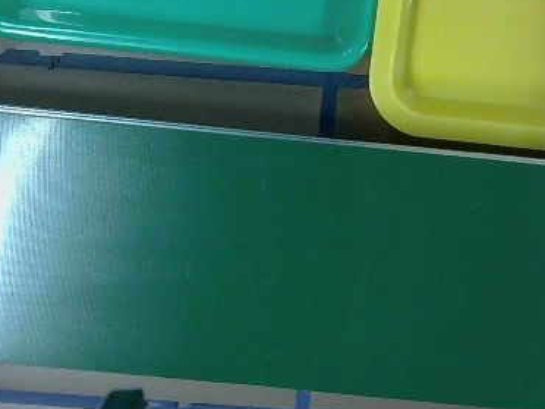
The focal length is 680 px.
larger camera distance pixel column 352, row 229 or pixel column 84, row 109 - pixel column 84, row 109
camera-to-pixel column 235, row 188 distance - 38.3 cm
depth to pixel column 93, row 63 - 44.1 cm
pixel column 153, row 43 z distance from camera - 41.2 cm
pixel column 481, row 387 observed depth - 40.4 cm
